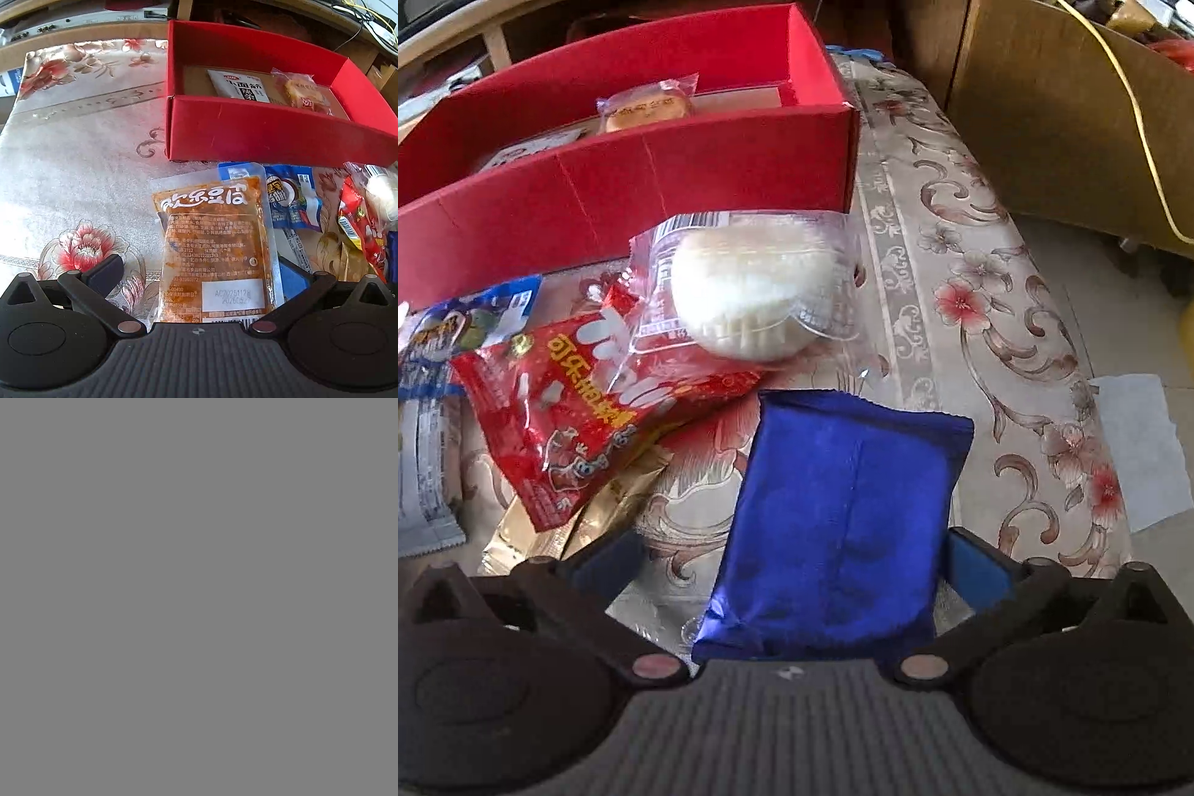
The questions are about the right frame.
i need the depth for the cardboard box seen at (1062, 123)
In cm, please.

30.6 centimeters

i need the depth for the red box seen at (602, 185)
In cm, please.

16.1 centimeters

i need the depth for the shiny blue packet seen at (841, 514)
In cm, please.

12.3 centimeters

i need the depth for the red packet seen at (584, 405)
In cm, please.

13.7 centimeters

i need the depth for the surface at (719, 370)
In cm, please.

16.0 centimeters

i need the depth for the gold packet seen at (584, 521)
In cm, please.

14.0 centimeters

